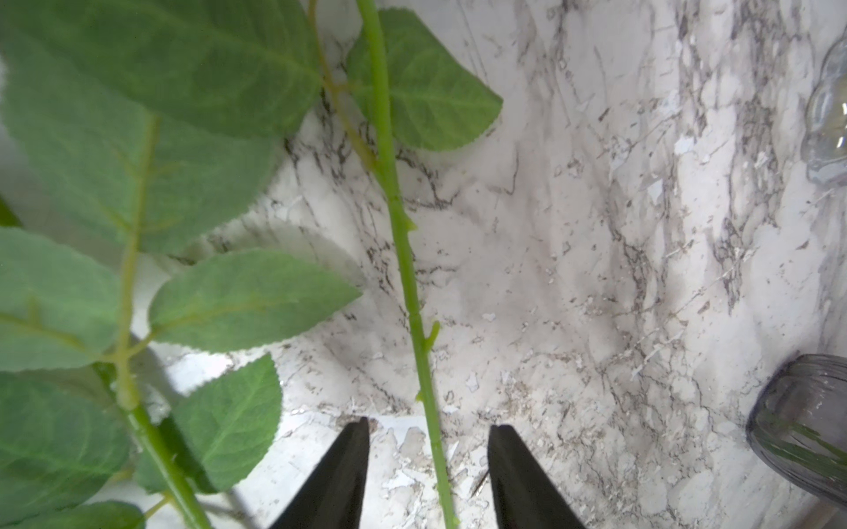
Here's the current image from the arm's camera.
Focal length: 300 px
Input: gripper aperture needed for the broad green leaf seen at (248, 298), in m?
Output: 0.029 m
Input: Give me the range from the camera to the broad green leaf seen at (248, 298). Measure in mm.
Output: 85 mm
